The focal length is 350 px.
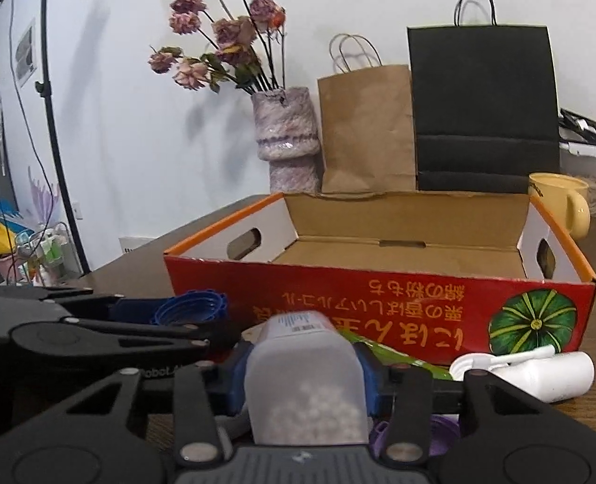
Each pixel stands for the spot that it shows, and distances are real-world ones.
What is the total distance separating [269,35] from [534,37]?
1.521 feet

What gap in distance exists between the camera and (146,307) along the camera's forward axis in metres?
0.218

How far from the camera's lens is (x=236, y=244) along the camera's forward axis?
37.5cm

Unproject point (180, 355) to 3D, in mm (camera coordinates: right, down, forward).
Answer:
(-49, 46, 134)

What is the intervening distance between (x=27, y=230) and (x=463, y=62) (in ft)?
7.450

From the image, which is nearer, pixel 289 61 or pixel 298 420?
pixel 298 420

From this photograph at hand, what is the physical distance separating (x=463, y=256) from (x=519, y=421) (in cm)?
34.2

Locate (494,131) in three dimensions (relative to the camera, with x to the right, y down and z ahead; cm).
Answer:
(31.4, -18.4, 48.2)

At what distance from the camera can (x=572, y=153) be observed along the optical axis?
424 mm

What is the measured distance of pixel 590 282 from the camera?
14.9cm

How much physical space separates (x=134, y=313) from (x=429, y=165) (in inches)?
20.25

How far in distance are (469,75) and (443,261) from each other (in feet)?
1.101

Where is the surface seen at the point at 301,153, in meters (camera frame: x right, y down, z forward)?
(0.008, -0.177, 0.690)

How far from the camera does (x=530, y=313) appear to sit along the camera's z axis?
0.170 meters

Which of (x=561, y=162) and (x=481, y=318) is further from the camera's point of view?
(x=561, y=162)

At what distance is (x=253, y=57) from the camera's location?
1.982 ft

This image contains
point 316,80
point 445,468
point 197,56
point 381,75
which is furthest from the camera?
point 197,56

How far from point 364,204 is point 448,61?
0.999 feet

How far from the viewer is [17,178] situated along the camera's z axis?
74.41 inches

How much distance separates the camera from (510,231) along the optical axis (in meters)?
0.357

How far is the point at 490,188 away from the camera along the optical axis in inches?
20.21

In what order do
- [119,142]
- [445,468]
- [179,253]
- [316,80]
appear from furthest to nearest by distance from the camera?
[119,142], [316,80], [179,253], [445,468]

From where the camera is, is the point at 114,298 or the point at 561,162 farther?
the point at 561,162
